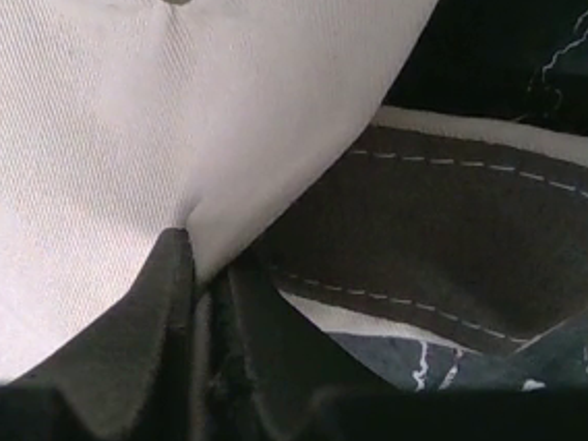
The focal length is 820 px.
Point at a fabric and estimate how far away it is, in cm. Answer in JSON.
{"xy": [473, 230], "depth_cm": 12.9}
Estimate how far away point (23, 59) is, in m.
0.141
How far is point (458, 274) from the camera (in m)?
0.131
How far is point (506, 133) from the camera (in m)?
0.126
